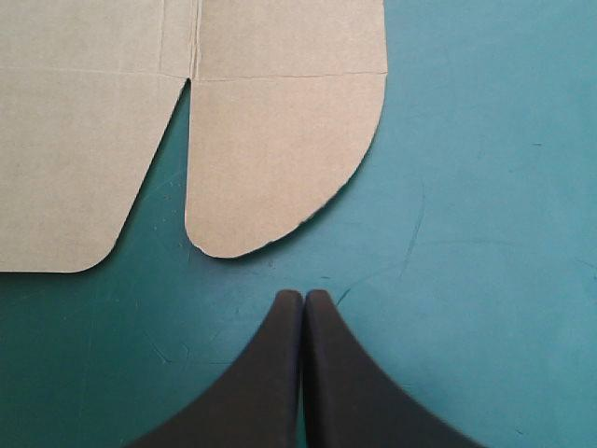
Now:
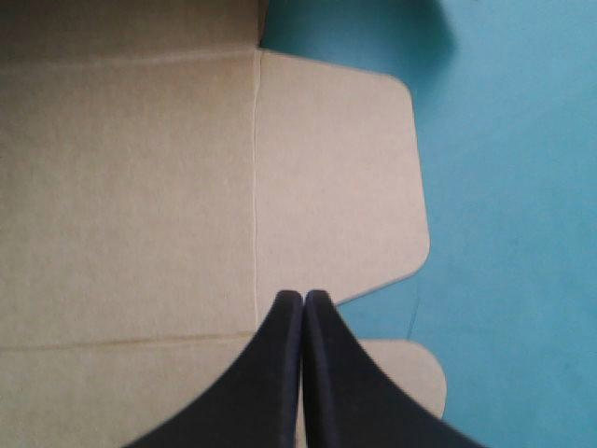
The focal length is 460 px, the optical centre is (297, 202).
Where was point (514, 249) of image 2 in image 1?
[536, 153]
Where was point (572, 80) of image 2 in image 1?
out of view
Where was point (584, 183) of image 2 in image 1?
out of view
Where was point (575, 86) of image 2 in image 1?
out of view
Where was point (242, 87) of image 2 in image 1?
out of view
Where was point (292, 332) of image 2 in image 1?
on the gripper
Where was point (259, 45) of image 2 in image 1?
out of view
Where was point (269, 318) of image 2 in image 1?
on the gripper
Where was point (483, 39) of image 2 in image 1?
out of view
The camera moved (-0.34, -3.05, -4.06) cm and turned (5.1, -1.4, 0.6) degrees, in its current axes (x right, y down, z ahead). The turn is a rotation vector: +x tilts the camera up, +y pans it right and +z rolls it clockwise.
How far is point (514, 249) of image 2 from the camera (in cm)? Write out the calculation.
In image 1: (536, 153)
Lens distortion: small
Without the rotation = (536, 153) rotated by (-5.1, 1.4, -0.6) degrees = (549, 191)
Parallax in y = 191 - 249 = -58 px
Pixels from centre = 191 - 202 = -11 px
Depth = (focal length × move down - pixels from centre × move ahead) / parallax = (460 × (-3.05) - (-11) × (-4.06)) / (-58) = (-1403 - 44.66) / (-58) = -1447.66 / (-58) = 25.0 cm
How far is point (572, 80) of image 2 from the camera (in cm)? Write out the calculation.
In image 1: out of view, so can't triangulate
Estimated depth ≈ 28.8 cm
